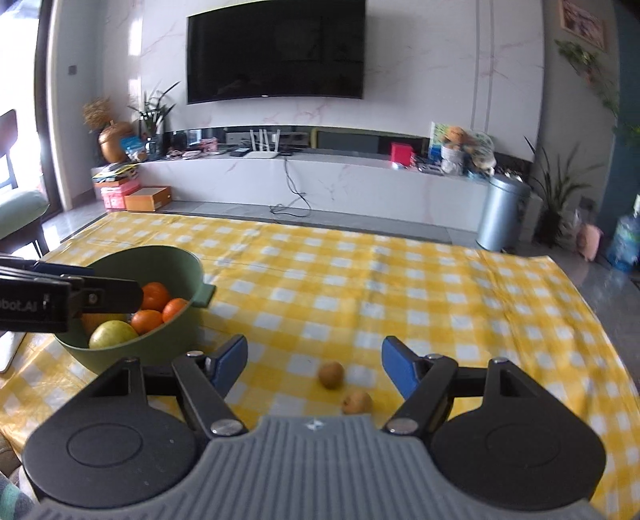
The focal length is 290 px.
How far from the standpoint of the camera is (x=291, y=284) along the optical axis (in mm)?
442

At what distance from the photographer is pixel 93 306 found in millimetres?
120

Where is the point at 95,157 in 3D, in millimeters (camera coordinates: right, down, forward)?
(-1956, -996, 2011)

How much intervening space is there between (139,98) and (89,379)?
8.072 ft

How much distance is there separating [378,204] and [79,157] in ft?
8.513

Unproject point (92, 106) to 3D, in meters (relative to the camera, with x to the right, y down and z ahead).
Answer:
(-1.851, -1.358, 1.695)

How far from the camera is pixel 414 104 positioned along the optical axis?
62.04 inches

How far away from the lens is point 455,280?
0.457 metres

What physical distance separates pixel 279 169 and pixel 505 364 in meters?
1.781

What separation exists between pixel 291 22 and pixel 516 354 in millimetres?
1954

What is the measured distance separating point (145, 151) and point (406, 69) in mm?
1935

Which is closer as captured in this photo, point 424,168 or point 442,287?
point 442,287

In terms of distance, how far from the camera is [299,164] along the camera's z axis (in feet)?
5.549

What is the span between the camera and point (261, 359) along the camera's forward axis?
12.44 inches

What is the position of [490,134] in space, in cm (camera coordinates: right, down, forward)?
(112.4, -86.5, 154.5)

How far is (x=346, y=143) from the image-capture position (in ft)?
6.050

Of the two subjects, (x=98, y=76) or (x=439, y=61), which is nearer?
(x=439, y=61)

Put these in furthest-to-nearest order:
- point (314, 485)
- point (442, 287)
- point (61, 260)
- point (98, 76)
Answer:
point (98, 76), point (61, 260), point (442, 287), point (314, 485)

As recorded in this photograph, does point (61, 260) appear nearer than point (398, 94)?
Yes

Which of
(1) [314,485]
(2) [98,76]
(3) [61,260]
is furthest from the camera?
(2) [98,76]

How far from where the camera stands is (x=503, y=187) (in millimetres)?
1278

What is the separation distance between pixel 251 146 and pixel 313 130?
0.436 meters

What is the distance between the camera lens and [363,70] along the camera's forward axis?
145.8cm
